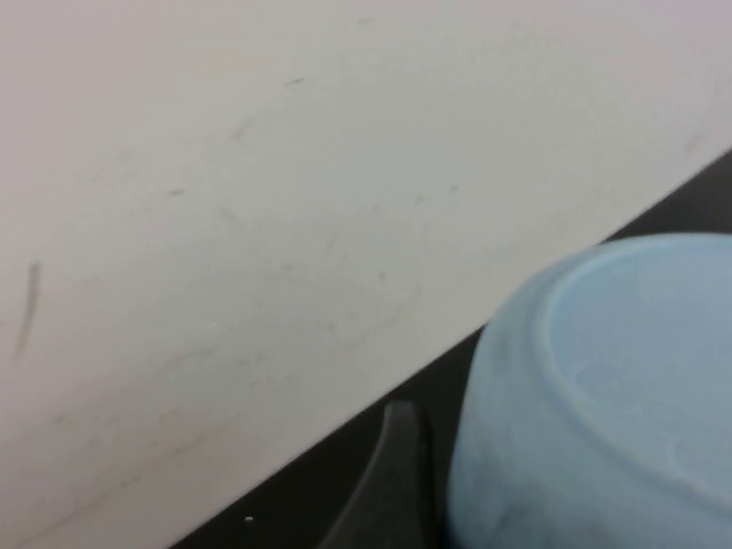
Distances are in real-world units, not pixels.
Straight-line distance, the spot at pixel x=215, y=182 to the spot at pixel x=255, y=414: 11 cm.
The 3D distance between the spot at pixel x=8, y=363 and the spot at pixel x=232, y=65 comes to 10 cm.
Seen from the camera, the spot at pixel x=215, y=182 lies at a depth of 20 cm.
